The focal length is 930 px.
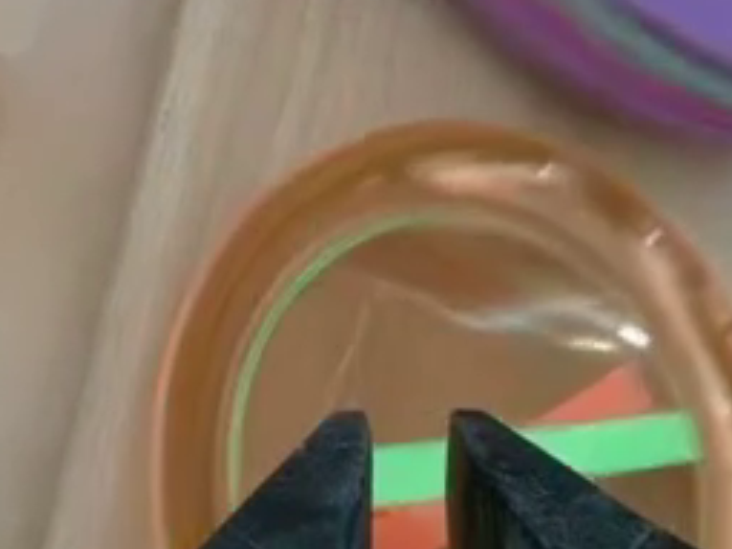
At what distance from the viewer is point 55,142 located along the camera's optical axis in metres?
0.24

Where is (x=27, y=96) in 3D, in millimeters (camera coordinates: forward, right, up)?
(237, -88, 46)

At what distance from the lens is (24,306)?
22.0cm

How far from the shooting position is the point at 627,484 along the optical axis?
218 mm

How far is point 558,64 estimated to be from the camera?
23.1 cm

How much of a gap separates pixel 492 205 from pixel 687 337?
0.06 m

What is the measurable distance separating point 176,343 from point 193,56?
2.88 inches

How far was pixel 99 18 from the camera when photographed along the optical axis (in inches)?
9.98

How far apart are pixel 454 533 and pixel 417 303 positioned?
0.364 ft

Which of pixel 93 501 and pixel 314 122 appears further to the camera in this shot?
pixel 314 122

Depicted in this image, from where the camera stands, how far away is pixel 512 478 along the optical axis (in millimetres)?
85

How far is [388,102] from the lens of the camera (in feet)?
0.74

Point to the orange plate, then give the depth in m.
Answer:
(477, 317), 0.217 m

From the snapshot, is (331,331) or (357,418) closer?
(357,418)

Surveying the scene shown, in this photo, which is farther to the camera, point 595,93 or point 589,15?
point 595,93

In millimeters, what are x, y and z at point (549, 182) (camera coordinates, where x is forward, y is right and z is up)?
(227, 44, 22)

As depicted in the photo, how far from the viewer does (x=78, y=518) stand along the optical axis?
168 millimetres

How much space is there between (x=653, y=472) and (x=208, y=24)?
0.15 m
